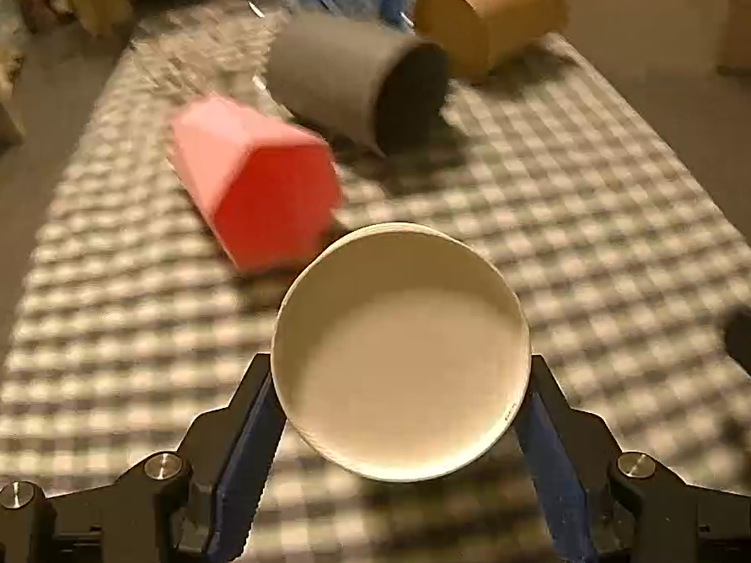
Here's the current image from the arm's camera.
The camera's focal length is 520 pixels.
| the white paper cup seen at (399,344) physical width | 5 cm |
| depth reading for the white paper cup seen at (399,344) | 11 cm |
